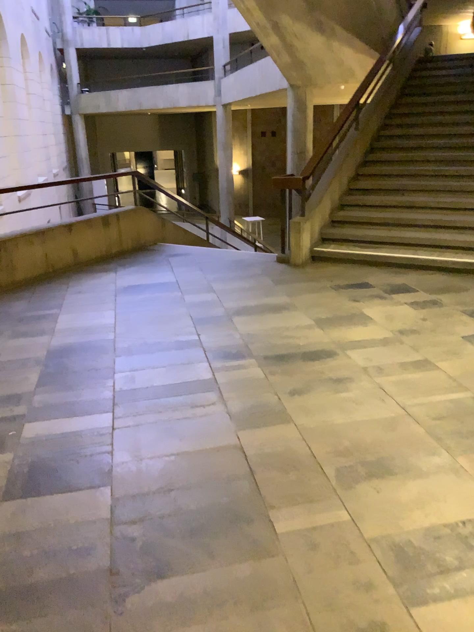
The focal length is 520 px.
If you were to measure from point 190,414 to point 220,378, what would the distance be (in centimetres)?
44

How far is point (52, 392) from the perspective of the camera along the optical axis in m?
3.04

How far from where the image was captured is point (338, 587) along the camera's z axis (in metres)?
1.71

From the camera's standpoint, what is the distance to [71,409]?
2.85 metres

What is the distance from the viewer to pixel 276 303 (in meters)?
4.43

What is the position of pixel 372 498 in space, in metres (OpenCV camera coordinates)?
(0.55, 0.77, 2.12)

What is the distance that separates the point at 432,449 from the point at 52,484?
1711 mm

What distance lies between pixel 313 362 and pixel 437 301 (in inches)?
63.2

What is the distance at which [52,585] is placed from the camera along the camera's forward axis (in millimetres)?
1747

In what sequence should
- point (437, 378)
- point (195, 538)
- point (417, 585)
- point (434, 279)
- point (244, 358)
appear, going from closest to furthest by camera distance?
point (417, 585) → point (195, 538) → point (437, 378) → point (244, 358) → point (434, 279)

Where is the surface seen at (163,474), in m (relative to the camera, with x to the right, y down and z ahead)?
(-0.32, 0.73, 2.31)

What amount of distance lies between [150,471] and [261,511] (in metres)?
0.55

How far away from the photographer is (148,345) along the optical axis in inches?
145

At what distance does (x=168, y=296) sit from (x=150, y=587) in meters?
3.19

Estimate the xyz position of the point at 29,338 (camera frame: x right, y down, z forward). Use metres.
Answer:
(-1.52, 0.21, 3.86)

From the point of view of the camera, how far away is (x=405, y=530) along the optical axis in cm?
195

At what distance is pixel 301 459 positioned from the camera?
2379 millimetres

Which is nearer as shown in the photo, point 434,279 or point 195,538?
point 195,538

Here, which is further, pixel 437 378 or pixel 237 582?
pixel 437 378

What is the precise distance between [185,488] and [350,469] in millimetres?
726

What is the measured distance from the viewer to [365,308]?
4.23 metres

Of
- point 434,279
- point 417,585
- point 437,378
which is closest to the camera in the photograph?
point 417,585

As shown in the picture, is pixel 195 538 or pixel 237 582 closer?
pixel 237 582
